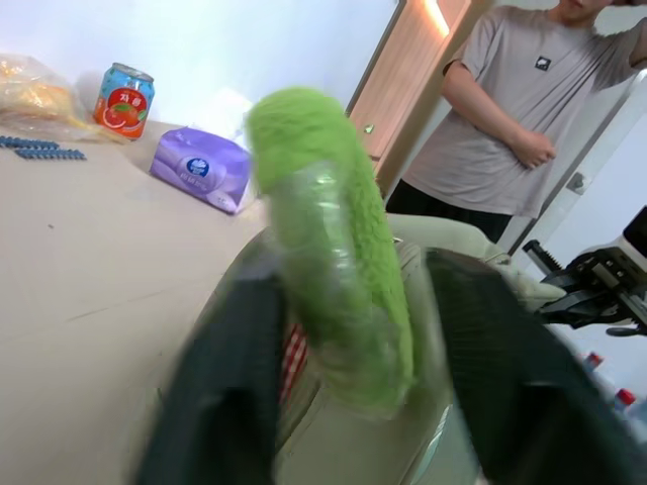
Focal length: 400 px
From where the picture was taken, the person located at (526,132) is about 105.3 cm away.
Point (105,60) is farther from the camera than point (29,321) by 33.1 cm.
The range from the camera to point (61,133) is 44.0 cm.
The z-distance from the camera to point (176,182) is 47.3 cm.
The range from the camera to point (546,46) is 103.2 cm.
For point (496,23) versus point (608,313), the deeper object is point (496,23).
